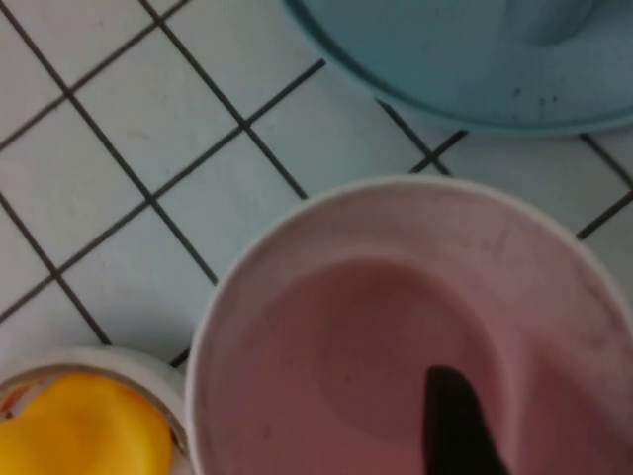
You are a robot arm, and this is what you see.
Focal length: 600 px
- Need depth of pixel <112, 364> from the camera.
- 7.2 in
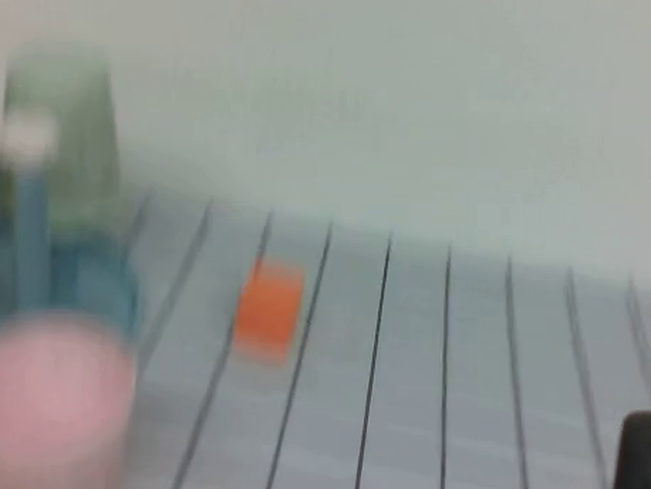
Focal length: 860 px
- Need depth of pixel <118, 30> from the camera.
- 23.4 in
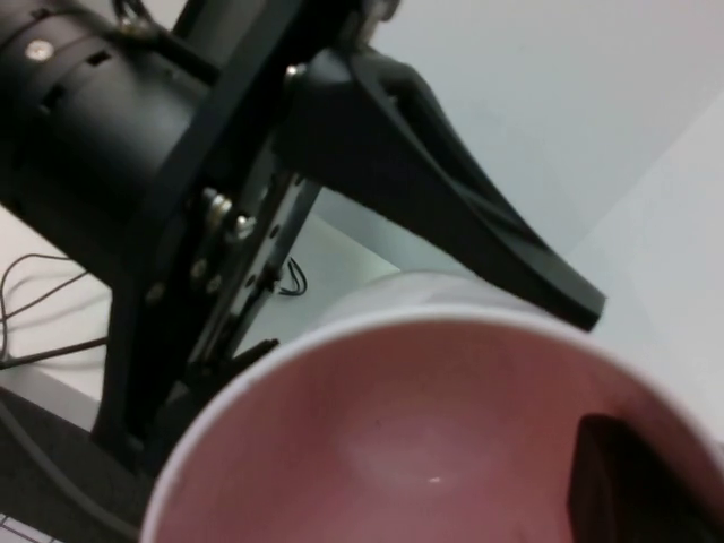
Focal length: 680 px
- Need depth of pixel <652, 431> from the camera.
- 4.1 in
